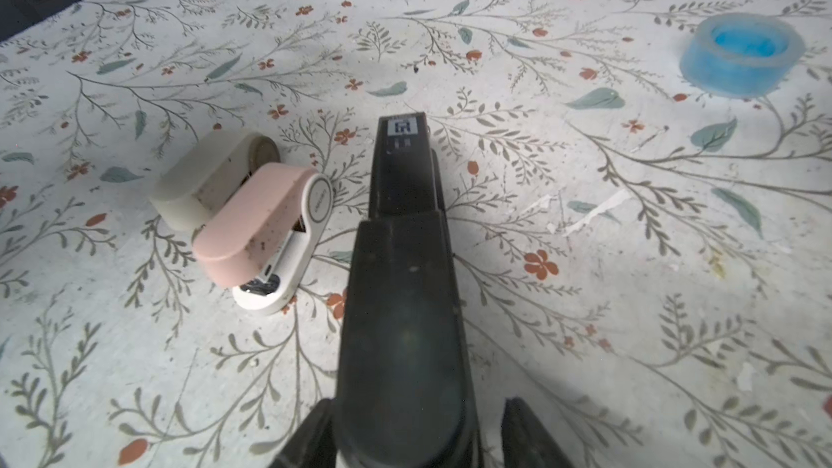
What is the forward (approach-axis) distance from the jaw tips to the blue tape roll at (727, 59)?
It's 13.6 cm.
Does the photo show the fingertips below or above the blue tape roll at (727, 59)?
In the photo, the fingertips are below the blue tape roll at (727, 59).
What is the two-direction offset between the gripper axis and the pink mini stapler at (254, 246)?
It's 6.2 cm to the left and 2.2 cm up in the gripper's frame.
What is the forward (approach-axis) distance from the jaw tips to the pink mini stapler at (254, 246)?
It's 5.1 cm.
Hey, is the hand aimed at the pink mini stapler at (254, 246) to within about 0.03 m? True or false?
False.
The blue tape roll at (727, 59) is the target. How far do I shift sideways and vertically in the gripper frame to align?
The alignment correction needed for the blue tape roll at (727, 59) in the gripper frame is 16.8 cm to the right and 8.0 cm up.
